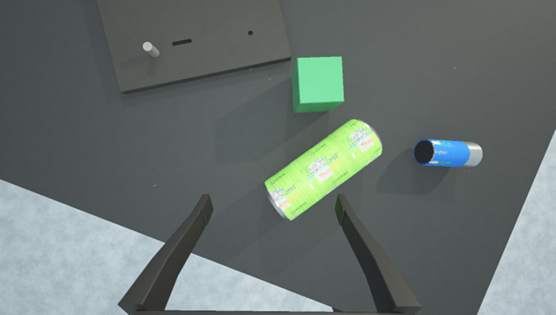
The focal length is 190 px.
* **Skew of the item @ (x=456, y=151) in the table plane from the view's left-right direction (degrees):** 3
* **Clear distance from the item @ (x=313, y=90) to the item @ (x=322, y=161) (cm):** 2
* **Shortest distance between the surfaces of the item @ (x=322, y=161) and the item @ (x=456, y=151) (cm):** 7
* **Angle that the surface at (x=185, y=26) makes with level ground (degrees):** 0
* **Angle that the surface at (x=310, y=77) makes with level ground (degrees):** 0
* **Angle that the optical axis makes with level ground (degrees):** 86
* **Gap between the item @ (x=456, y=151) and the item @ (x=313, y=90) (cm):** 12
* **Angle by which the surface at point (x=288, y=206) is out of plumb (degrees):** 79
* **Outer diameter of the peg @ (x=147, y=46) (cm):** 1
